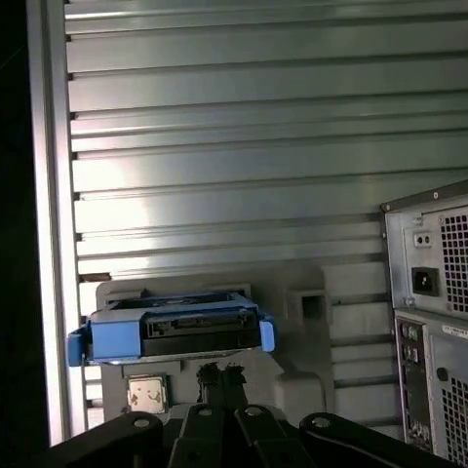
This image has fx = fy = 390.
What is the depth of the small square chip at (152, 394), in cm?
34.9
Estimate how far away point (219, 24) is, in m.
0.383
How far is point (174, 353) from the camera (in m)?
0.215
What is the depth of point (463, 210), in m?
0.282
